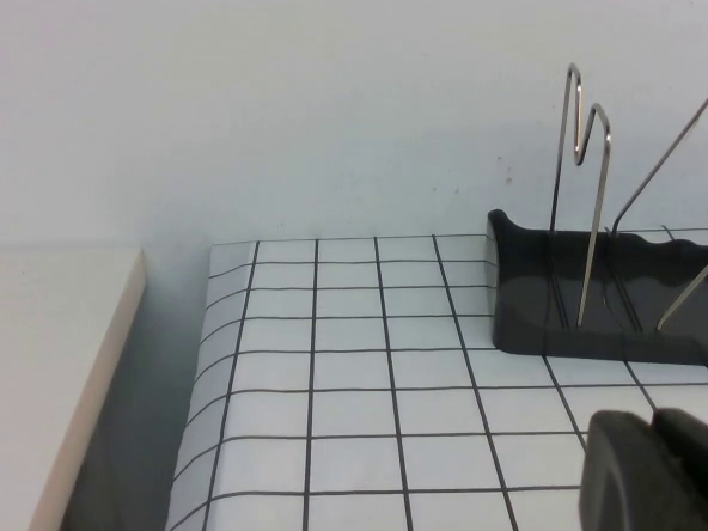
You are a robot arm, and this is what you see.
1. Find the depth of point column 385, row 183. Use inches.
24.1
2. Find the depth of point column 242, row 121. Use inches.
22.6
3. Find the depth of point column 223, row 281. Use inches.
22.7
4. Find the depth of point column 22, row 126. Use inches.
22.2
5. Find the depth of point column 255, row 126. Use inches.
22.7
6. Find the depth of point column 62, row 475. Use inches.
15.8
